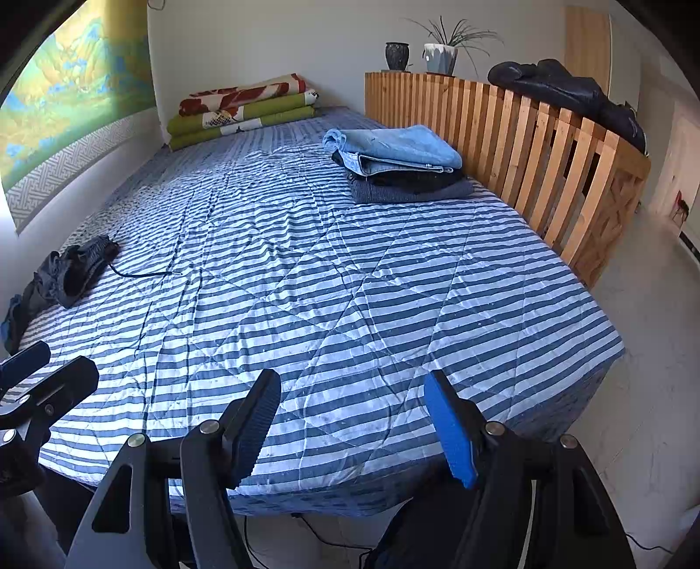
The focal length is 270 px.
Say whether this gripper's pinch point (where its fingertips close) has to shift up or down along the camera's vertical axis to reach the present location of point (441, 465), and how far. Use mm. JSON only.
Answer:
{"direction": "down", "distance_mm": 117}

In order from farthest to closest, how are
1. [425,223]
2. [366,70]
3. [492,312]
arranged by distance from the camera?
[366,70] → [425,223] → [492,312]

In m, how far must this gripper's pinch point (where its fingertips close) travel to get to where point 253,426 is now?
0.058

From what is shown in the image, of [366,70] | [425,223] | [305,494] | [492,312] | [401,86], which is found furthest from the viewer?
[366,70]

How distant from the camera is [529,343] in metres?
0.262

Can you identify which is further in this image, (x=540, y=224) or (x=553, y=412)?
(x=540, y=224)

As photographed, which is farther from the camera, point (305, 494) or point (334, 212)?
point (334, 212)

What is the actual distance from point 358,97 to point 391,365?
199.0 cm

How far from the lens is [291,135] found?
36.25 inches

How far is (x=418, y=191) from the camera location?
458mm

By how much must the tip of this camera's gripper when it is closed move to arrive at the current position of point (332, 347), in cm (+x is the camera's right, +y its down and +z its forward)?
(-1.8, 1.5, 14.8)

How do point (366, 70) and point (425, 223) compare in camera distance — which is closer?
point (425, 223)

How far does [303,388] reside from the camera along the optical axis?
0.810ft

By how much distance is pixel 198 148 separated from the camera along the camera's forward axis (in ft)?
3.446

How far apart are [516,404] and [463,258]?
221mm

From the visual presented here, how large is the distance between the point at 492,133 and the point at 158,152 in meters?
1.877

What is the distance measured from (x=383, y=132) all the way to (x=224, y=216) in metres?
0.426

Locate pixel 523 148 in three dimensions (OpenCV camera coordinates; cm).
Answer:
(36.1, -31.0, 40.2)

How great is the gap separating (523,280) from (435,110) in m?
0.685

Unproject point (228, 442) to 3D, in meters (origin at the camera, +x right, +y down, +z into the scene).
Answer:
(-0.038, 0.045, 0.070)

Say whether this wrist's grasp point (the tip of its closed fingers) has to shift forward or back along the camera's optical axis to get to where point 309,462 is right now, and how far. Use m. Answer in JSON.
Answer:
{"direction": "forward", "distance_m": 0.066}

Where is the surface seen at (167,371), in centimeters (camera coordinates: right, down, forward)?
(-21.4, 8.7, 25.8)

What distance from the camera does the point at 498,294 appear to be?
31.5 centimetres

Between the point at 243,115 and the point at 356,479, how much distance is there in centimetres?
160.7

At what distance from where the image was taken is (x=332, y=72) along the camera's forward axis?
138.2 centimetres

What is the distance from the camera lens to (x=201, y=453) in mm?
62

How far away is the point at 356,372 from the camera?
0.257 meters
